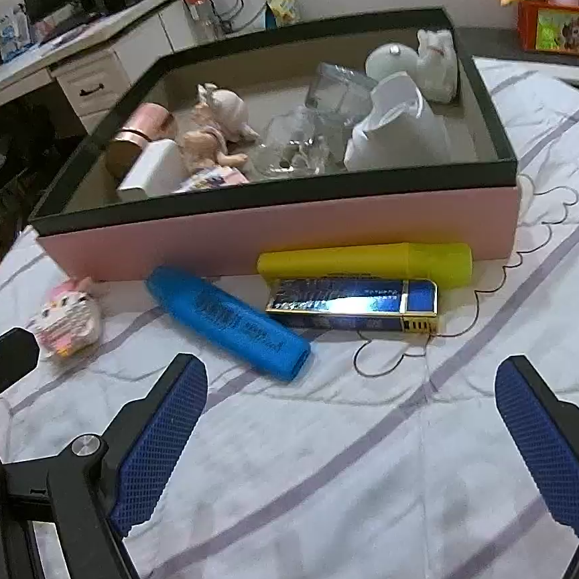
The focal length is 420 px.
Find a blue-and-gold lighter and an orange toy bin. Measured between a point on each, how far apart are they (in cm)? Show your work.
Blue-and-gold lighter: at (352, 303), depth ~ 18.2 cm
Orange toy bin: at (575, 26), depth ~ 89.9 cm
Difference in the image plane ~ 90.0 cm
Depth difference = 89.9 - 18.2 = 71.7 cm
Total distance = sqrt(difference in the image plane**2 + depth difference**2) = sqrt(90.0**2 + 71.7**2) = 115.1 cm
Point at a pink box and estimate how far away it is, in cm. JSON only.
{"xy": [289, 226], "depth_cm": 18.9}
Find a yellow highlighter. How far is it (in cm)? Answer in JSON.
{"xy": [362, 265], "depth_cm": 18.8}
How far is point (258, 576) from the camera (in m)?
0.117
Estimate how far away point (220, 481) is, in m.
0.146
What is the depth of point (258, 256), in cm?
20.5
